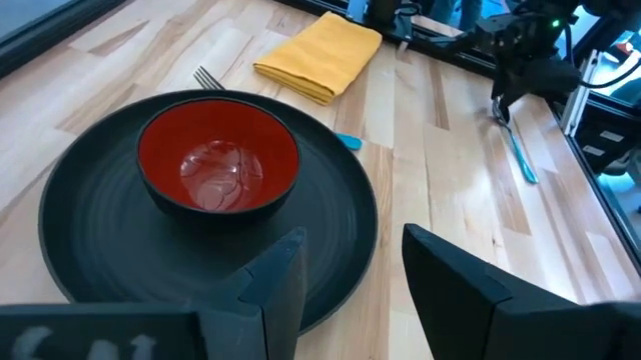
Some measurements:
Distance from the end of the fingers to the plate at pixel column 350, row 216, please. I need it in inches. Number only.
7.5
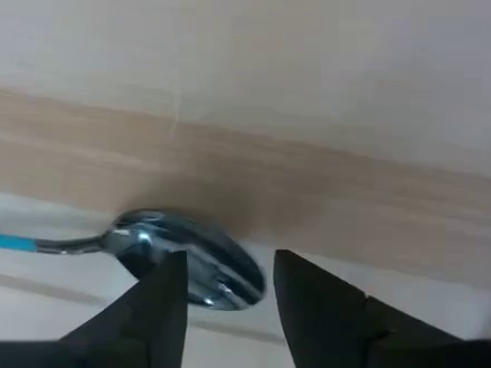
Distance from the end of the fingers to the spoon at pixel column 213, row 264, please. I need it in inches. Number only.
0.2
